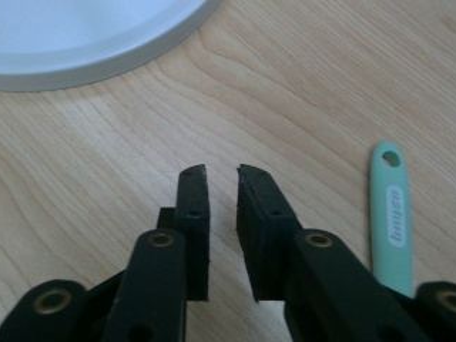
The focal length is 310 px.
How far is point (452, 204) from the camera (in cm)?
13.0
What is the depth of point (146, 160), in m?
0.132
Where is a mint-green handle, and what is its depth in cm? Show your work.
Position in the image: (391, 214)
Opposite edges: (369, 220), (410, 218)
Size in the image = √((410 - 369)² + (220 - 218)²) = 41 px
Actual size ≈ 1.5 cm
Distance = focal length × actual size / size in the image = 310 × 1.5 / 41 = 11.3 cm
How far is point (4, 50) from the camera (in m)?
0.136
